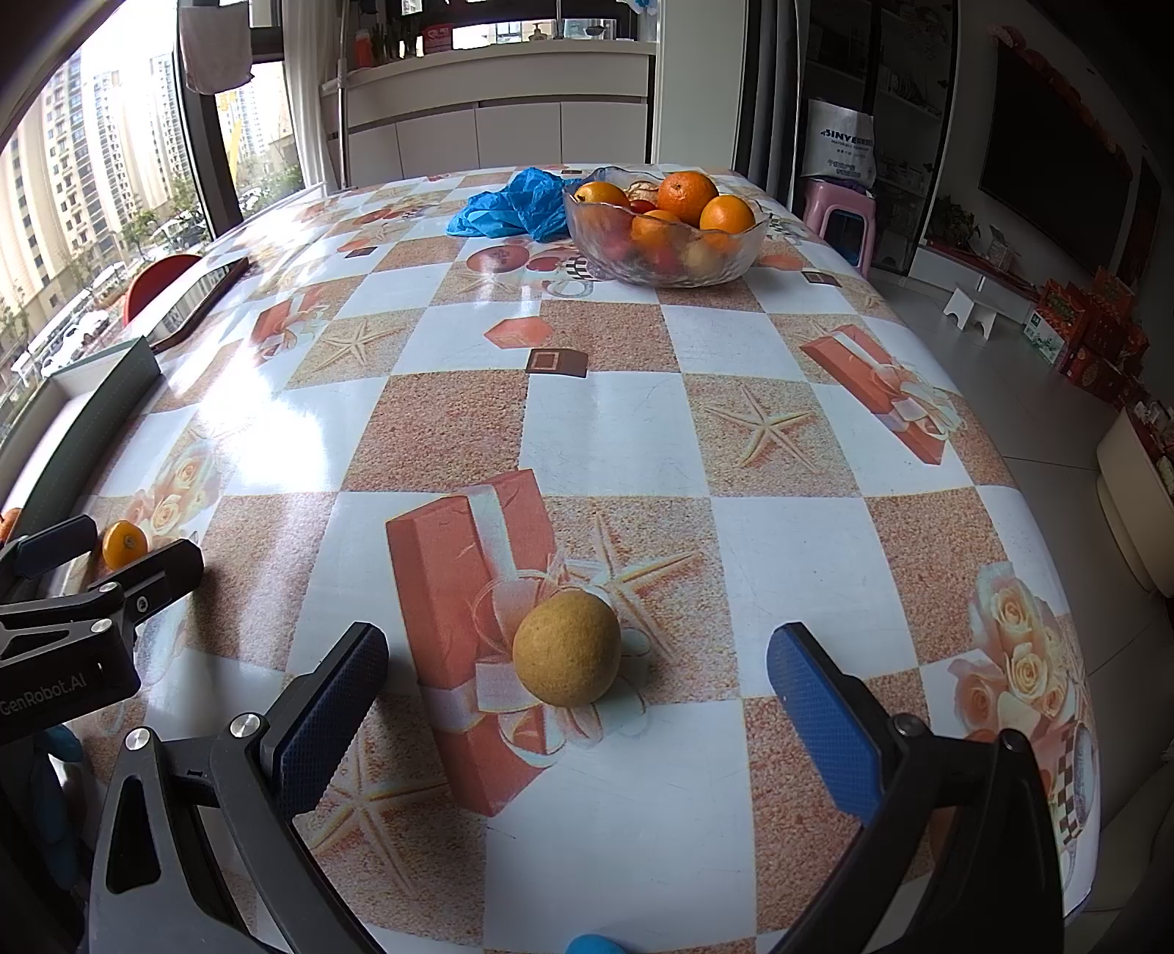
**Give me the width of the tan round fruit seen at (569, 641), please.**
~2.4 centimeters.

**Distance between the tan round fruit seen at (569, 641) and the pink stool seen at (837, 207) please**
~174.3 centimeters.

**Which has the larger depth value, the tan round fruit seen at (569, 641) or the pink stool seen at (837, 207)?**
The pink stool.

